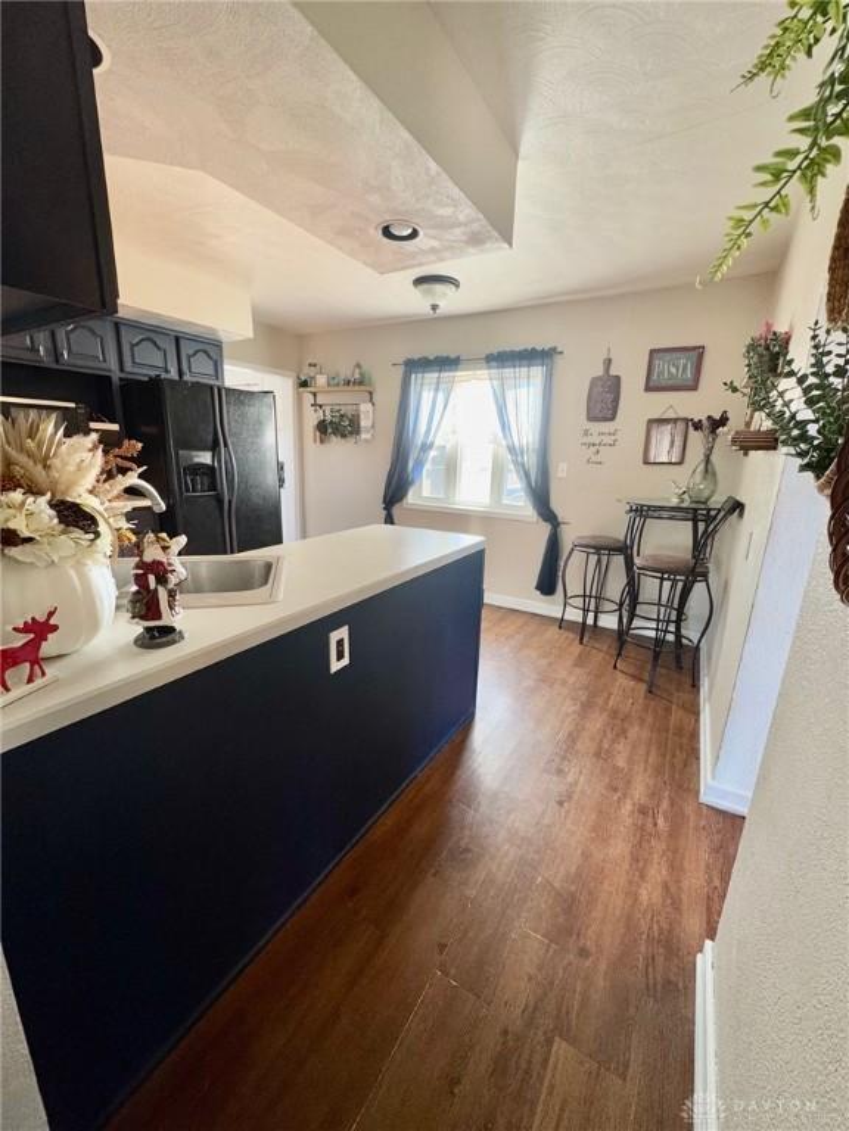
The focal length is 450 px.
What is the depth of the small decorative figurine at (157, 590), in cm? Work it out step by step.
Endpoints: (159, 532), (154, 649)
Actual size ≈ 24.7 cm
Size in pixels = √((159 − 154)² + (649 − 532)²) = 117 px
Distance from the camera = focal length × actual size ÷ size in pixels = 450 × 24.7 ÷ 117 = 95.0 cm
